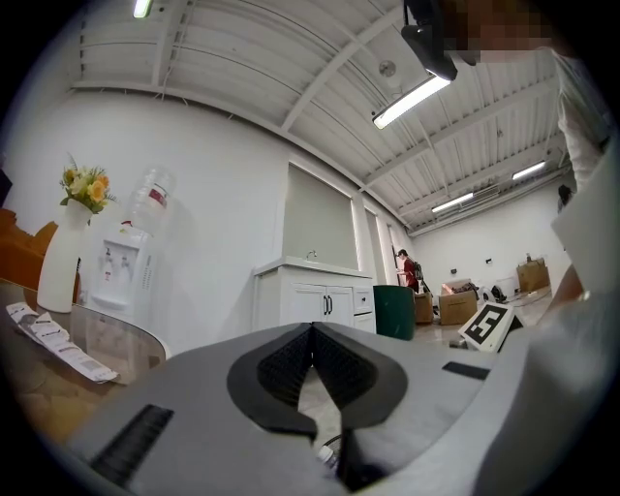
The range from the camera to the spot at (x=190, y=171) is 3 ft.
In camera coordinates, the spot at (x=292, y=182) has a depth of 7 ft.
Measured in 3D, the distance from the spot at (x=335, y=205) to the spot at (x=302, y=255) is 4 ft.
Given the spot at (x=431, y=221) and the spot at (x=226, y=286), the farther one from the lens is the spot at (x=431, y=221).
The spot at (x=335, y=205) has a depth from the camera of 8 ft.
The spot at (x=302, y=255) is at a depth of 6 ft.
